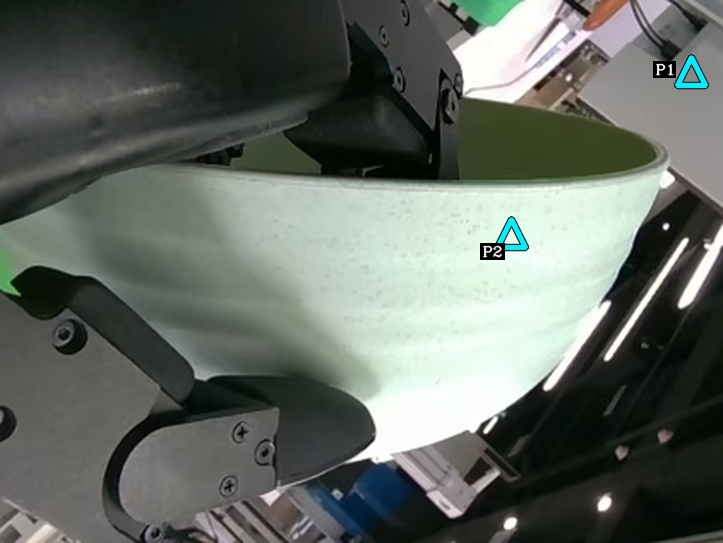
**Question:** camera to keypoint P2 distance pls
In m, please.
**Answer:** 0.120 m

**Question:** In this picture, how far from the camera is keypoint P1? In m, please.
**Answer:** 1.195 m

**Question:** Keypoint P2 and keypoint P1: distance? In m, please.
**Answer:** 1.266 m

